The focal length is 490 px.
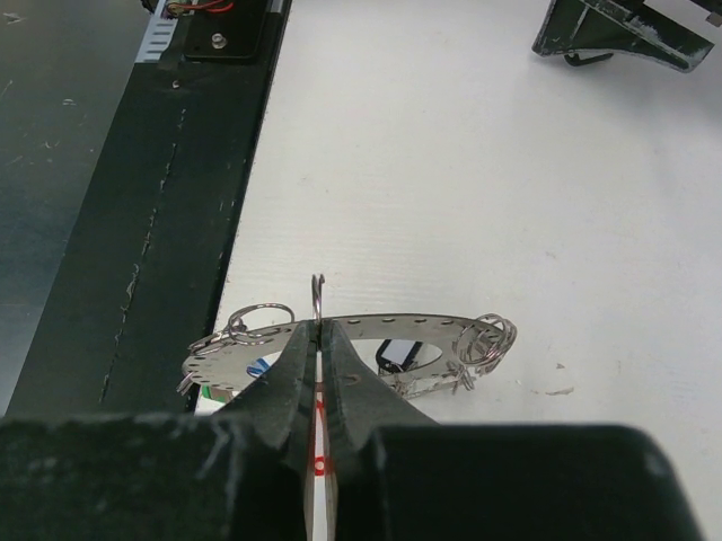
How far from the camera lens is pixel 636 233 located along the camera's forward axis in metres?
0.353

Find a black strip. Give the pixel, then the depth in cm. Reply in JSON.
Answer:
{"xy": [173, 169], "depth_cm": 38.8}

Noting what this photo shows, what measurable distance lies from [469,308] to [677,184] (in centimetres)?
18.0

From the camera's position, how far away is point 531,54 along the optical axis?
418 millimetres

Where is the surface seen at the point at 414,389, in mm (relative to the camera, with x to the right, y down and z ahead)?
(33, 76, 314)

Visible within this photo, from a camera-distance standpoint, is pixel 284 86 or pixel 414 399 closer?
pixel 414 399

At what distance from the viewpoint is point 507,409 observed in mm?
311

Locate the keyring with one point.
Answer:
[410,324]

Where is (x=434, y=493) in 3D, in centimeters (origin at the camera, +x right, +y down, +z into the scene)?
(0.5, 1.4, 3.0)

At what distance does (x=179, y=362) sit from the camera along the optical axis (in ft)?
1.073

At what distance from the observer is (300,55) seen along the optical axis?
0.428 meters

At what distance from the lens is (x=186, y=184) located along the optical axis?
0.382m

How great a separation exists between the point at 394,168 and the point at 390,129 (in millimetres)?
37

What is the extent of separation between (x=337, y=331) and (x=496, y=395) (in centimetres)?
21.4

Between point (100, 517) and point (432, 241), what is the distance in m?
0.337

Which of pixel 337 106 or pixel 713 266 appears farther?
pixel 337 106

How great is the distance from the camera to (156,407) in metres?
0.316

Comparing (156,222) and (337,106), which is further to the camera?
(337,106)

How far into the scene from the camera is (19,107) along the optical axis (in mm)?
422
